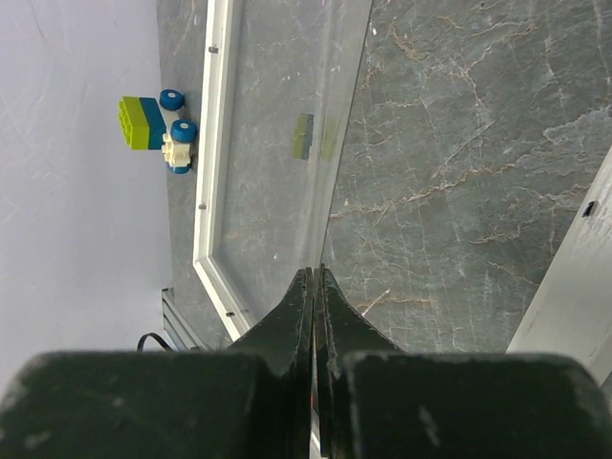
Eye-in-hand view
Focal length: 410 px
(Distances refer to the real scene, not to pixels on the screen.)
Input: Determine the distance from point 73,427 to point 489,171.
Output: Looks like 0.155 metres.
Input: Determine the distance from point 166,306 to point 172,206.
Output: Looks like 0.199 metres.
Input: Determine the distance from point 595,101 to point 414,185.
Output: Looks like 0.079 metres.
